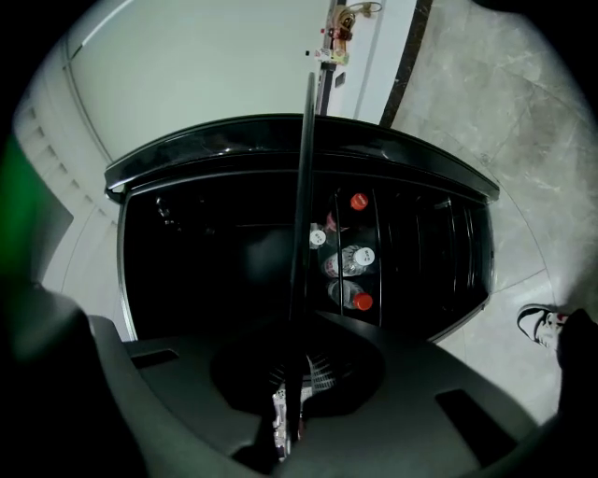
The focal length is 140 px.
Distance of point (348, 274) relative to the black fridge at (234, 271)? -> 412 mm
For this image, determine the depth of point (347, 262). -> 288 mm
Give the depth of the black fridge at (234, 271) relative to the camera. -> 500 mm
